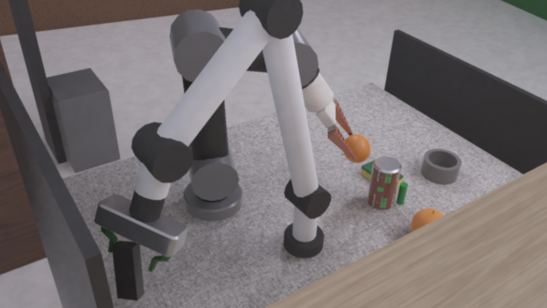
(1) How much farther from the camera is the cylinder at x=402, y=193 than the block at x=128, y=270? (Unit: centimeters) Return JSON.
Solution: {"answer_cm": 41}
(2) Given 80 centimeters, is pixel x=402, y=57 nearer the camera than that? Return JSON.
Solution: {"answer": false}
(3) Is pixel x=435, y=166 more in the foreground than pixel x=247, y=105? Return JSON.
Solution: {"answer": true}
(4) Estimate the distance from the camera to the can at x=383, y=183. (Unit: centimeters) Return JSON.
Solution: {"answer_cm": 123}
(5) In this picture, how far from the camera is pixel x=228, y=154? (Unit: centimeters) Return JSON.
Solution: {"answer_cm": 120}
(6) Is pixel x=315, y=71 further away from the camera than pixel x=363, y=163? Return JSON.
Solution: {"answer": false}
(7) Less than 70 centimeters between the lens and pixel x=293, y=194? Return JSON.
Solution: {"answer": false}
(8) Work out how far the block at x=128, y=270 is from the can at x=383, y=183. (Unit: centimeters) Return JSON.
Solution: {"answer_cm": 63}
